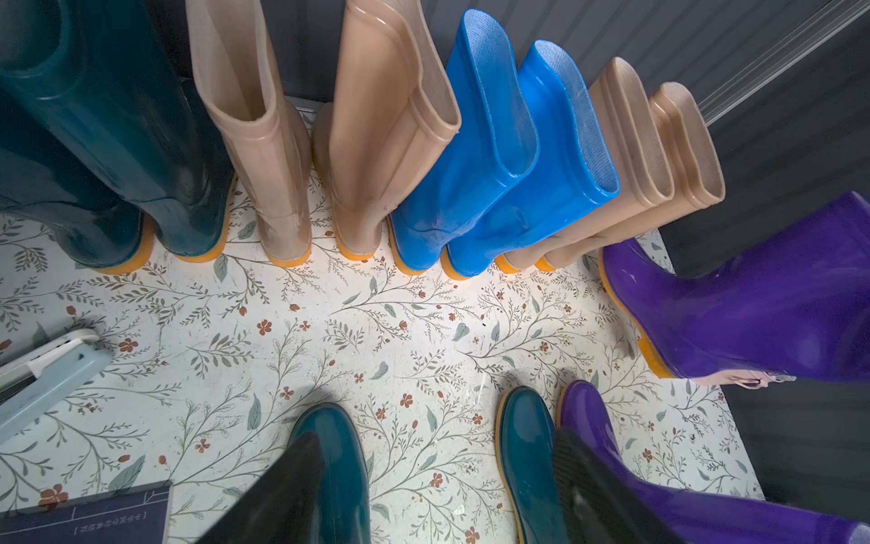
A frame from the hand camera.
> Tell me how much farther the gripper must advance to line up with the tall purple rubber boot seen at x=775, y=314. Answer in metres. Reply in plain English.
Measured along the approach axis, the fingertips are short of the tall purple rubber boot seen at x=775, y=314 by 0.213m.
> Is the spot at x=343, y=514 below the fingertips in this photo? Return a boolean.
True.
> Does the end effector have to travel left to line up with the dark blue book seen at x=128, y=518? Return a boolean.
true
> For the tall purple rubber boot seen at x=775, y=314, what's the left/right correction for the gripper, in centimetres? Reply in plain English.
Centering the tool tip on the tall purple rubber boot seen at x=775, y=314 calls for a sideways translation of 37.1cm right.
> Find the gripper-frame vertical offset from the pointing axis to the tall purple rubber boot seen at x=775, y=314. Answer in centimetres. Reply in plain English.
The gripper's vertical error to the tall purple rubber boot seen at x=775, y=314, expressed in its own frame, is 10.1cm down.
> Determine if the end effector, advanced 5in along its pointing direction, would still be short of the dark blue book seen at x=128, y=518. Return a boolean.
false
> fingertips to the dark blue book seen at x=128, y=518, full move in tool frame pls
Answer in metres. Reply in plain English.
In the end effector's own frame, reaching the dark blue book seen at x=128, y=518 takes a move of 0.276m left, 0.221m down and 0.088m forward.
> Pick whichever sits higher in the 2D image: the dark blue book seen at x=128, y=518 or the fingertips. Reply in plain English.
In the 2D image, the fingertips appear higher than the dark blue book seen at x=128, y=518.
